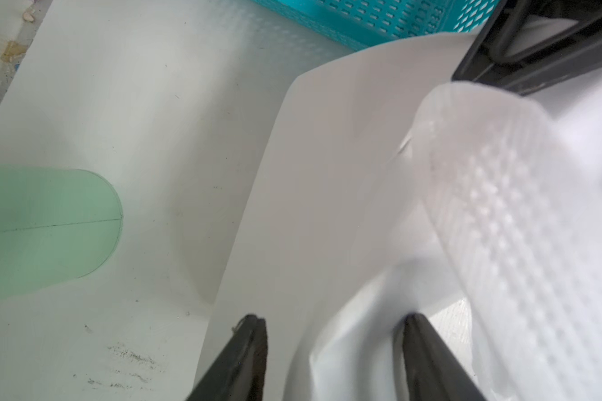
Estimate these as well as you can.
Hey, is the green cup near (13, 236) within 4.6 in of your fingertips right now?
No
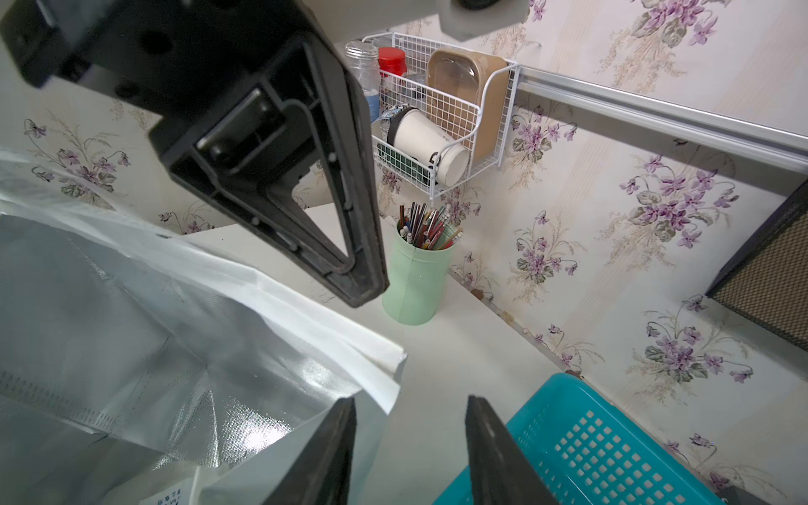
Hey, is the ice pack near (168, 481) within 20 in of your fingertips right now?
Yes
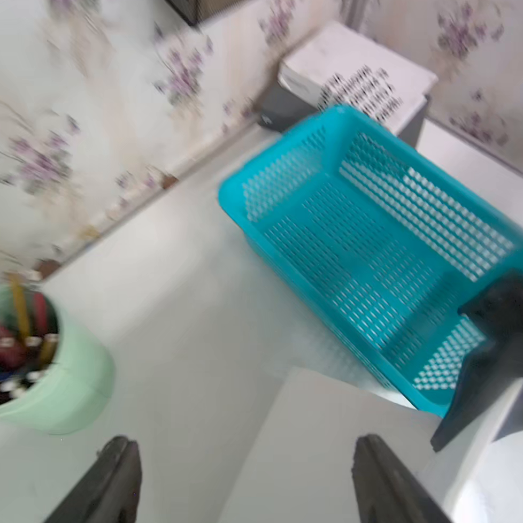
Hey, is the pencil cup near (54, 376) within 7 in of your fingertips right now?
No
